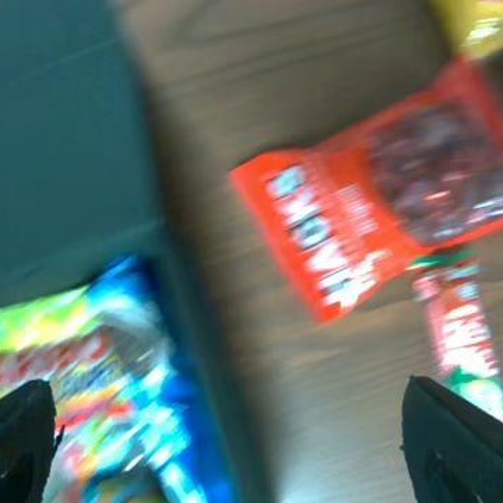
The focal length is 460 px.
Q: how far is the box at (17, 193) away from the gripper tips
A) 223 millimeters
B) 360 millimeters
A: A
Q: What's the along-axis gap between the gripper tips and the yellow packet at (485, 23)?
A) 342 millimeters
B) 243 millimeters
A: B
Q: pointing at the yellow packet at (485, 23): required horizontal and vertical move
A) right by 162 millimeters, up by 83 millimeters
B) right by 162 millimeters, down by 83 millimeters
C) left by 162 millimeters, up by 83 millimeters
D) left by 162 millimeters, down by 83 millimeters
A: A
